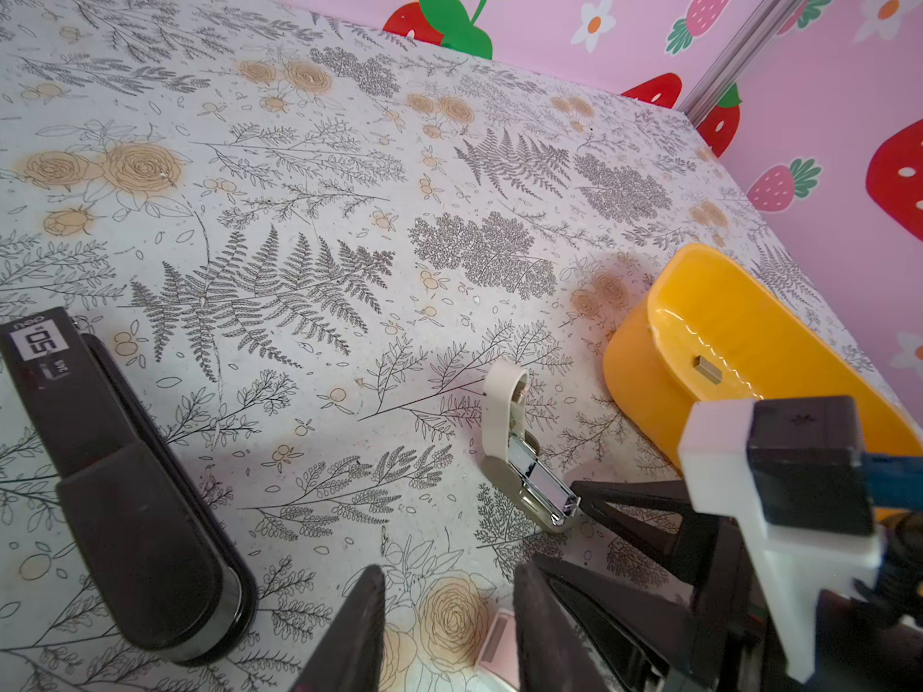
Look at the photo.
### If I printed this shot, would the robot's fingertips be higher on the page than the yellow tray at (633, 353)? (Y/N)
N

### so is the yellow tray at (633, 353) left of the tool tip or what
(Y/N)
N

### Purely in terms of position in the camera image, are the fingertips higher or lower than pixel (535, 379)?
lower

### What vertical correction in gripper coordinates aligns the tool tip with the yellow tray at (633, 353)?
down by 0.025 meters

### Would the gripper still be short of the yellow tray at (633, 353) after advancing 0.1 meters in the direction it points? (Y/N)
Y

